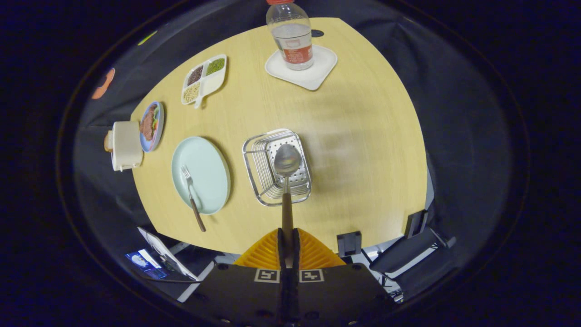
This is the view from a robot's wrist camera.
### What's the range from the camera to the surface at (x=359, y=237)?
I'd estimate 24.2 cm.

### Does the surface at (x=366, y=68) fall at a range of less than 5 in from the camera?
no

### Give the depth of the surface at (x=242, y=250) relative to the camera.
30.8 cm.

